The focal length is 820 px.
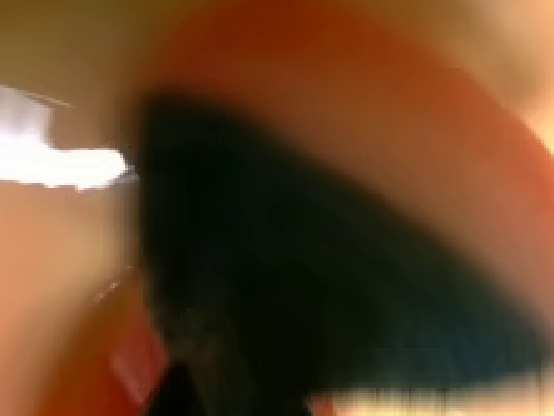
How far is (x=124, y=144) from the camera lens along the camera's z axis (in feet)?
0.32

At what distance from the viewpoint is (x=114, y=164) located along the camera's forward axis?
3.92 inches

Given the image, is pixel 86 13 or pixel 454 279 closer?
pixel 86 13

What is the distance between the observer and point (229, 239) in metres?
0.10

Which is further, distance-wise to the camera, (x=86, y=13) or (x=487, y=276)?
(x=487, y=276)

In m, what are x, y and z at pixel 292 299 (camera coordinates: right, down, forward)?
(0.002, 0.011, 0.102)

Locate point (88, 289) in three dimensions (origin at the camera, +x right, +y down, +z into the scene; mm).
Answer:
(-25, 11, 109)

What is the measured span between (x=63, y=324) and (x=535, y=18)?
0.236 feet

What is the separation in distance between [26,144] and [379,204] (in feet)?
0.14

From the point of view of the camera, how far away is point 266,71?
0.10 m

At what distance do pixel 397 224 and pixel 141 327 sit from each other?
3.6cm

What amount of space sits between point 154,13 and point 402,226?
4.1 cm

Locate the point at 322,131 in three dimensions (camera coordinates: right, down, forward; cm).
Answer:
(0.5, -0.9, 9.9)

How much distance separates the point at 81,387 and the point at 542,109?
0.236ft

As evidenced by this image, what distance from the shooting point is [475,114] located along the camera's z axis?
10.1 cm

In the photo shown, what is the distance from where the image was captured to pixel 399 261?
0.11 m

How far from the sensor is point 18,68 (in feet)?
0.30

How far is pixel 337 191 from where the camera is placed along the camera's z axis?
0.336ft

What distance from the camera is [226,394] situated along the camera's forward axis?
8.5 cm

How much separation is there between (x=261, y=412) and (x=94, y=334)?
0.123ft
